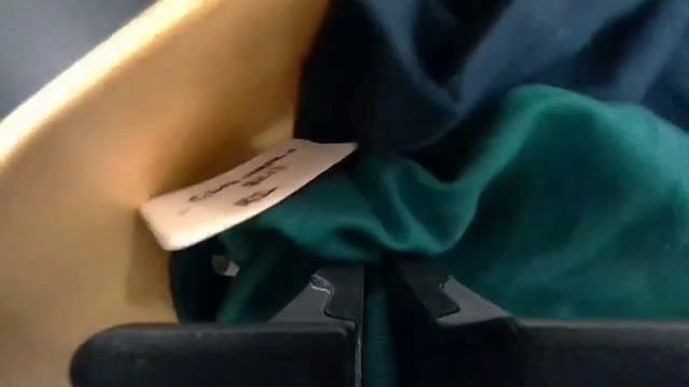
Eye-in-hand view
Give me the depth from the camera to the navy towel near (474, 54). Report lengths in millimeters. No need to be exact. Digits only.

84

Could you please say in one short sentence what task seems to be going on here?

A gripper seems to be picking up a piece of green fabric.

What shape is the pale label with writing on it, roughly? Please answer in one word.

Rectangular

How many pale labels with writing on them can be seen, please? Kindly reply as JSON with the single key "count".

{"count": 1}

